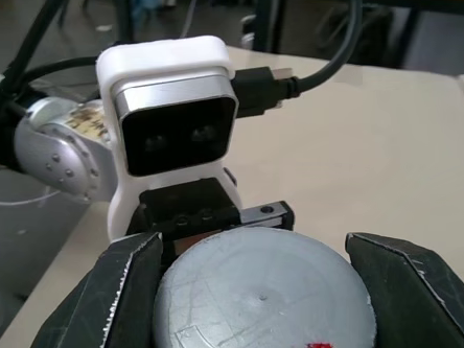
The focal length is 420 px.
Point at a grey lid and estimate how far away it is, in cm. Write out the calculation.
Position in the image: (262, 346)
Endpoints: (155, 333), (375, 333)
Size in pixels = 375 - 155 = 220 px
Actual size ~ 4.1 cm
Depth = focal length * actual size / size in pixels = 420 * 4.1 / 220 = 7.8 cm
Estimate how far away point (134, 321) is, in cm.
7.1
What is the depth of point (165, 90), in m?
0.130
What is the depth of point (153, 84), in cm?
13.0
